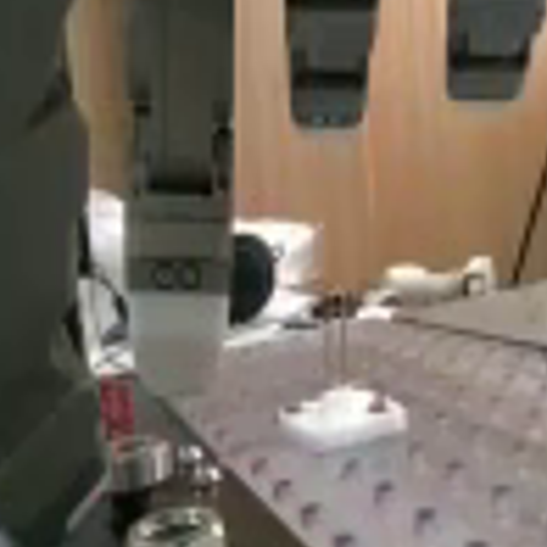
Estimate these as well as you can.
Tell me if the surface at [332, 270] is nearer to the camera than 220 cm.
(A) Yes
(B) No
(B)
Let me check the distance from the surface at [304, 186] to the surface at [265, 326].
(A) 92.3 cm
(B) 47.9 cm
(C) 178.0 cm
(C)
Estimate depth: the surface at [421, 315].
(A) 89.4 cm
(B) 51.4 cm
(B)
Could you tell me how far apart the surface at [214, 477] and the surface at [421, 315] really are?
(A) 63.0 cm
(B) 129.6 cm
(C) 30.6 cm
(C)
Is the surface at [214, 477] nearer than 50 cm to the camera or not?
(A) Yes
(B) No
(A)
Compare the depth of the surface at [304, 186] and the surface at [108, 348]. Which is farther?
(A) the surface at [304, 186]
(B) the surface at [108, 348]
(A)
